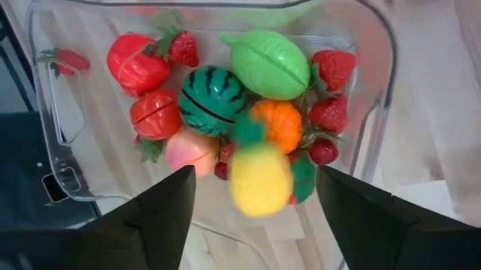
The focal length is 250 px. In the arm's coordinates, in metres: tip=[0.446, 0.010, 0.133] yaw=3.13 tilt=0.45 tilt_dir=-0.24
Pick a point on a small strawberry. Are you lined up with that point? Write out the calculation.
Small strawberry: at (221, 166)
Spot straight below the gripper: (309, 127)
Error right in the picture ~ -0.080 m
Error up in the picture ~ -0.047 m
Picture right, in the arm's axes = (cos(yaw), sin(yaw)) = (cos(3.13), sin(3.13)) = (-1.000, 0.012)
Picture up, in the arm's axes = (-sin(yaw), cos(yaw)) = (-0.012, -1.000)
Move = error right * picture right + error up * picture up = -0.080 * (-1.000, 0.012) + (-0.047) * (-0.012, -1.000) = (0.081, 0.046) m
Goal = tip + move = (0.446, 0.010) + (0.081, 0.046) = (0.527, 0.056) m
Distance to move = sqrt(0.081**2 + 0.046**2) = 0.093 m
Lined up (within 0.02 m)? 0.093 >= 0.02, so no
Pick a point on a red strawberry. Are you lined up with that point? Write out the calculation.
Red strawberry: at (328, 112)
Spot straight below the gripper: (309, 127)
Error right in the picture ~ 0.015 m
Error up in the picture ~ 0.014 m
Picture right, in the arm's axes = (cos(yaw), sin(yaw)) = (cos(3.13), sin(3.13)) = (-1.000, 0.012)
Picture up, in the arm's axes = (-sin(yaw), cos(yaw)) = (-0.012, -1.000)
Move = error right * picture right + error up * picture up = 0.015 * (-1.000, 0.012) + 0.014 * (-0.012, -1.000) = (-0.015, -0.014) m
Goal = tip + move = (0.446, 0.010) + (-0.015, -0.014) = (0.431, -0.004) m
Distance to move = sqrt((-0.015)**2 + (-0.014)**2) = 0.021 m
Lined up (within 0.02 m)? 0.021 >= 0.02, so no
